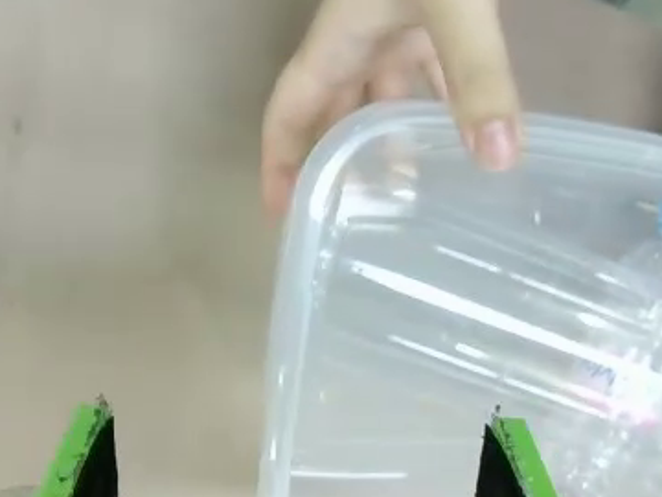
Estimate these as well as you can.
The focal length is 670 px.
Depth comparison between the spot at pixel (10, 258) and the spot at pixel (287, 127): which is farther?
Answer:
The spot at pixel (10, 258)
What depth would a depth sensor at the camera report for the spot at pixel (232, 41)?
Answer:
34.6 cm
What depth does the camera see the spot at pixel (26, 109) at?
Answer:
31.4 cm
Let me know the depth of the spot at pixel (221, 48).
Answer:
34.4 cm
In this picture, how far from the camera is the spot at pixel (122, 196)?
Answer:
33.5 cm
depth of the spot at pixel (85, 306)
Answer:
33.4 cm
